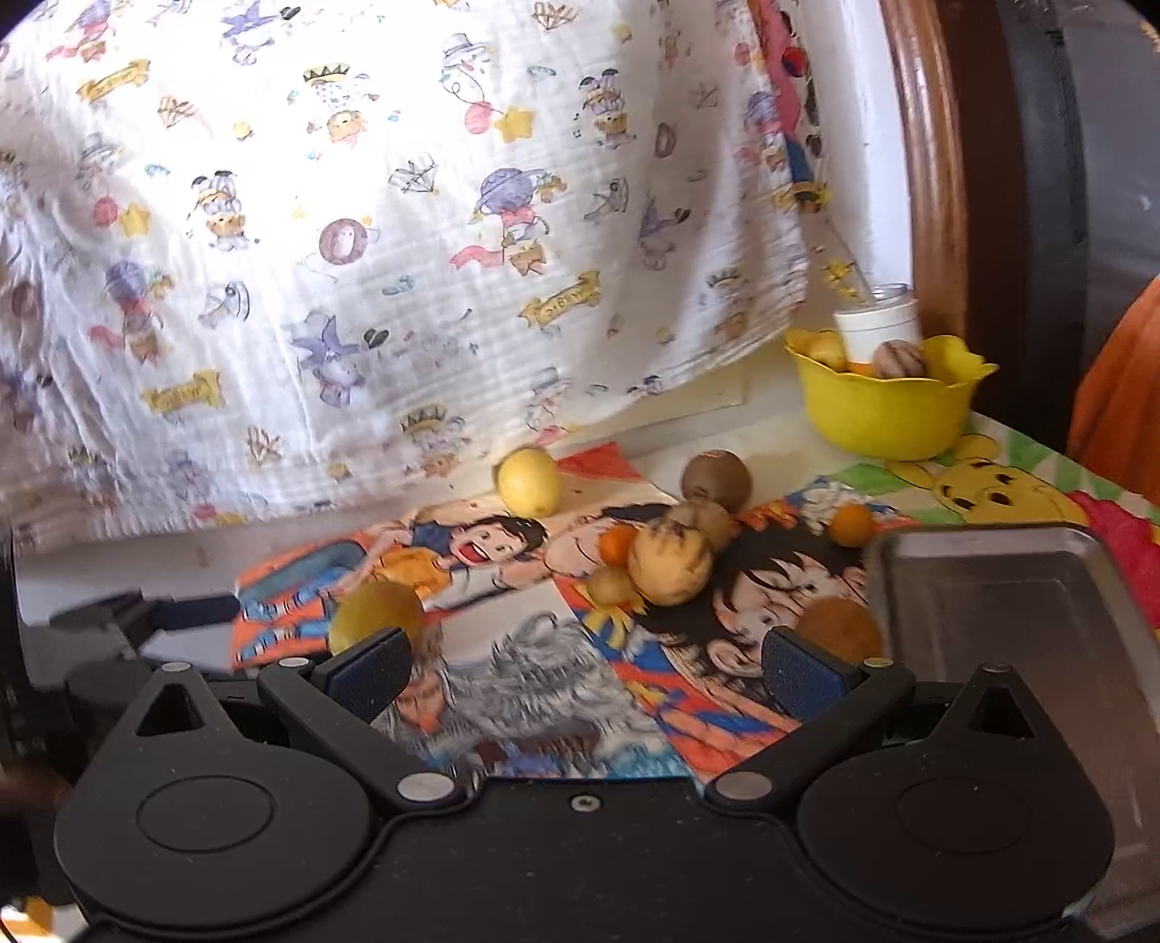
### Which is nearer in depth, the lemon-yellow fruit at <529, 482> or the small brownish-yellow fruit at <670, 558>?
That's the small brownish-yellow fruit.

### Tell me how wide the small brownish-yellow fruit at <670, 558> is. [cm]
The small brownish-yellow fruit at <670, 558>: about 5.3 cm.

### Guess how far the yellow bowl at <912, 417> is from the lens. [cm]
Roughly 40.7 cm.

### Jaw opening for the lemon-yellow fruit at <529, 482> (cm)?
Just about 5.4 cm.

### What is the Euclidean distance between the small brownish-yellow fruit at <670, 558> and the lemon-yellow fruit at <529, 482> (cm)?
15.6 cm

